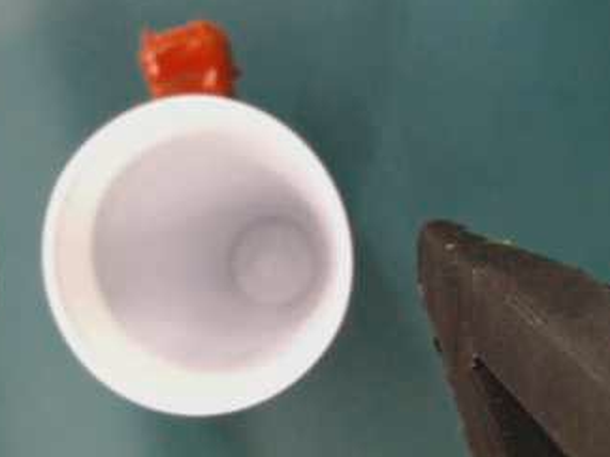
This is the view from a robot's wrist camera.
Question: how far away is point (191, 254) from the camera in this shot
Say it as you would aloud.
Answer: thirty-five centimetres

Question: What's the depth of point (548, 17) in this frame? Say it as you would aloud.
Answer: thirty-seven centimetres

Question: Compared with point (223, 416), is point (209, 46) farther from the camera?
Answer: no

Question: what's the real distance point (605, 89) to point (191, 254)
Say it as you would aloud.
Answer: fourteen centimetres

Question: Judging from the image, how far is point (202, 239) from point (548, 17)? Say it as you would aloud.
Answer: thirteen centimetres

